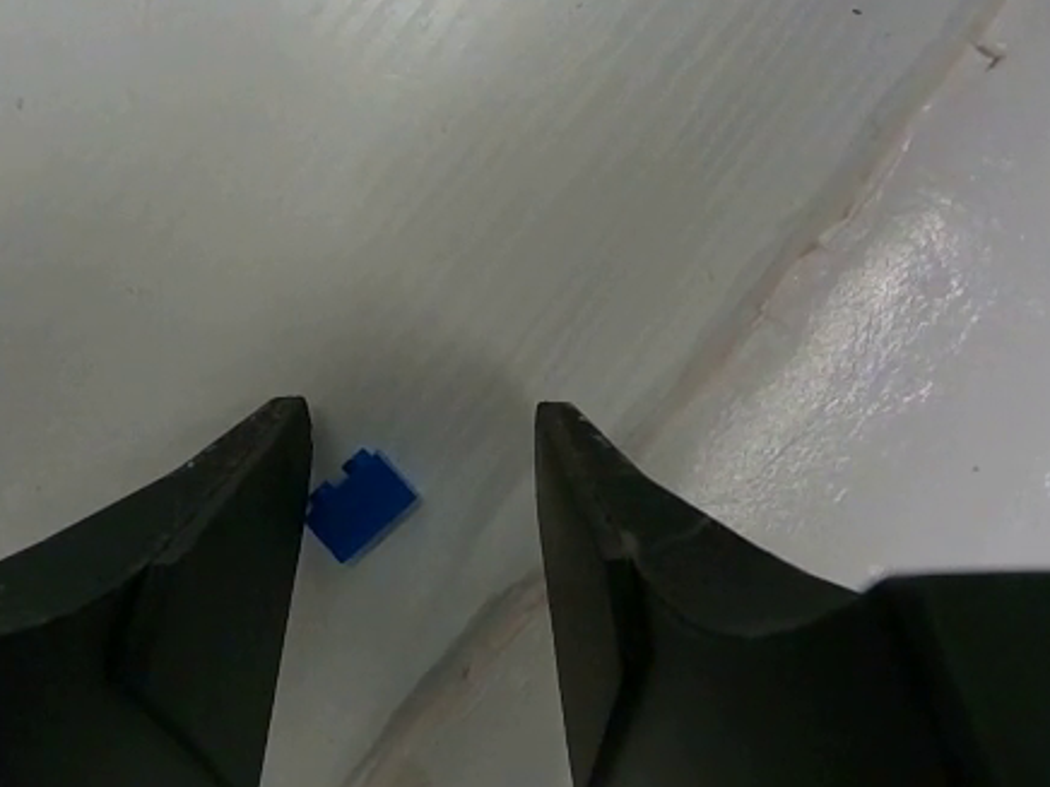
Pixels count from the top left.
Taking the top-left corner as the origin, which would have the minimum y pixel coordinate, the raised white ledge at (998, 258) or the tiny blue brick at (362, 504)? Answer: the raised white ledge
Which side border of the image, right or left, has less space between it and the tiny blue brick at (362, 504)? Answer: left
Using pixel coordinates with the origin at the top-left corner, does the tiny blue brick at (362, 504) have a larger x value than the raised white ledge at (998, 258)? Answer: no
Measured horizontally, which side edge of the photo is a longer distance from the raised white ledge at (998, 258): left or right? Answer: left
